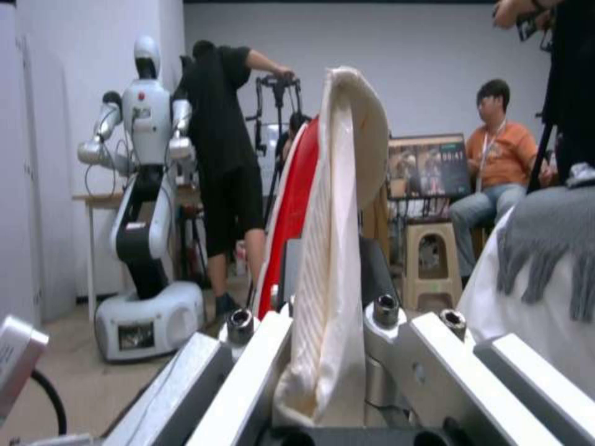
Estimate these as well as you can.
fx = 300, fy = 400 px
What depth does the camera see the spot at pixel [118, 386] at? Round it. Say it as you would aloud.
four feet

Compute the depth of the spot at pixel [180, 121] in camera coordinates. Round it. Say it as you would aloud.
five feet

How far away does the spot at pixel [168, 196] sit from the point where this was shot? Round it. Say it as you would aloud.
five feet

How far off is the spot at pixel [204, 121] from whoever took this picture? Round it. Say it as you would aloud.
five feet

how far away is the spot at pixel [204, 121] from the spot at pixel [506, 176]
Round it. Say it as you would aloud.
six feet

